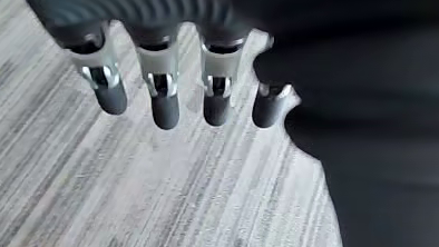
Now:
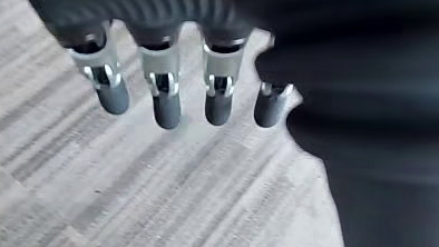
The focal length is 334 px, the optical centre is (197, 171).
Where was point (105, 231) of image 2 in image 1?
out of view
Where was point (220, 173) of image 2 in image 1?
[59, 117]
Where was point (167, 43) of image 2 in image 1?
on the gripper
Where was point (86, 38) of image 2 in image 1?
on the gripper
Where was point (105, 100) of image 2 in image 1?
on the gripper
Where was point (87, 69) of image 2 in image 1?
on the gripper
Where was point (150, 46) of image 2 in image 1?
on the gripper
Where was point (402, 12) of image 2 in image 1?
on the gripper
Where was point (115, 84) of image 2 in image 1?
on the gripper
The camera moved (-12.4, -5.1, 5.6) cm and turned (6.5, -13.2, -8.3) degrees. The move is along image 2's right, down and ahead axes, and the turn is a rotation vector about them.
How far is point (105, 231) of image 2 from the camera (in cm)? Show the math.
In image 1: out of view, so can't triangulate
Depth by eye ~ 49.3 cm
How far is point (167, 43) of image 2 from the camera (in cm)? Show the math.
In image 1: it moves with the camera, so can't triangulate
Depth by eye ~ 13.6 cm
